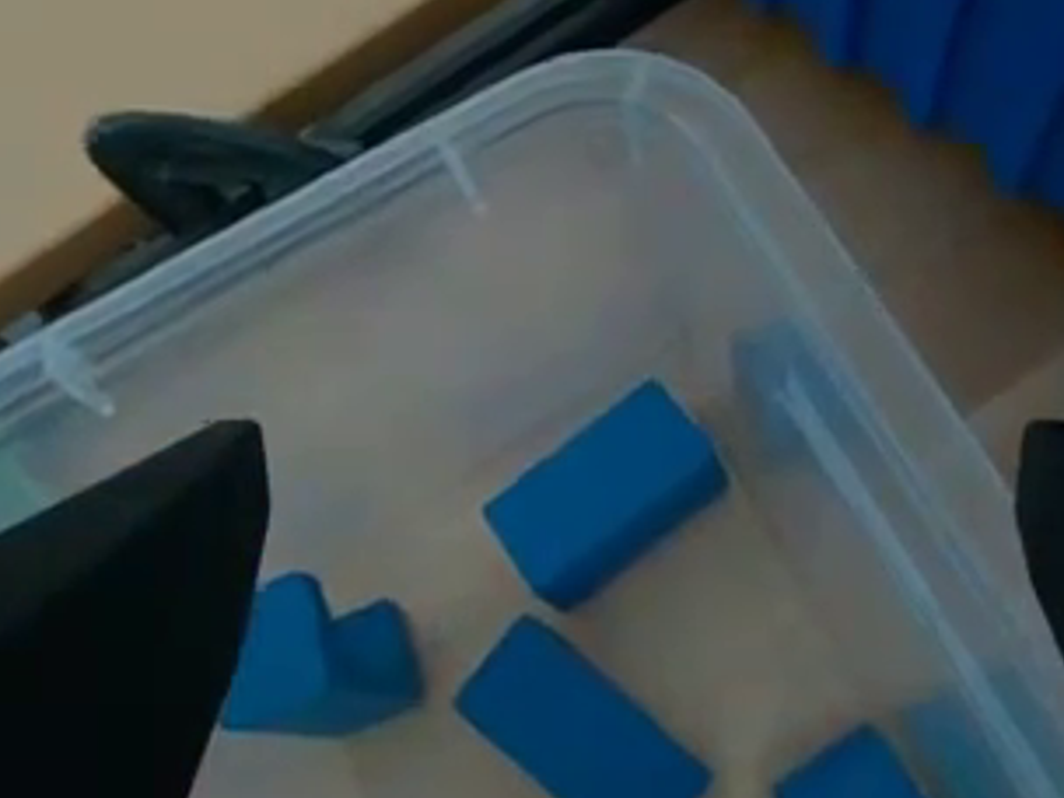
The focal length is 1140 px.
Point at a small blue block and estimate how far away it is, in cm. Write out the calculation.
Location: (540, 705)
Endpoints: (545, 785), (626, 693)
Size in the image = sqrt((626 - 545)^2 + (785 - 693)^2) = 123 px
Physical size: about 3.1 cm
Depth = focal length * physical size / size in the image = 1140 * 3.1 / 123 = 28.7 cm
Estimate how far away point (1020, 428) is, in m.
0.315
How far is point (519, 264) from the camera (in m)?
0.261
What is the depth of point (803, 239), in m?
0.192
